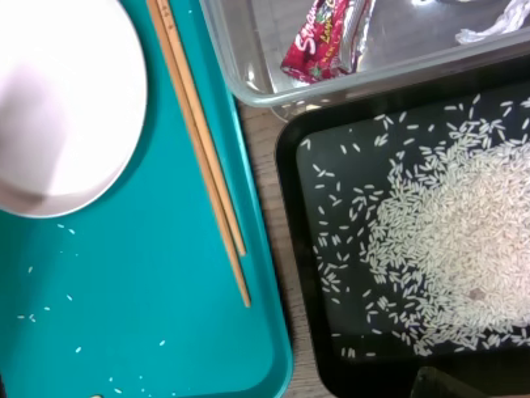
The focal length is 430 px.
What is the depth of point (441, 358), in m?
0.283
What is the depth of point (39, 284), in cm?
36.3
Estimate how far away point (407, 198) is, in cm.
27.3
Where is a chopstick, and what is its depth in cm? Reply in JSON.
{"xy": [190, 115], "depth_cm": 30.2}
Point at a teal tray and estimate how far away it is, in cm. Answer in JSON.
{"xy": [181, 348], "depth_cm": 33.5}
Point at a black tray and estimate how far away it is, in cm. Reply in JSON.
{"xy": [507, 371], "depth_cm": 26.8}
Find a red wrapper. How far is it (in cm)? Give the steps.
Position in the image: (323, 53)
Edges: (305, 24), (359, 51)
Size in the image = sqrt((359 - 305)**2 + (51 - 24)**2) = 60 px
Real size ~ 3.7 cm
Distance = focal length * real size / size in the image = 430 * 3.7 / 60 = 26.5 cm
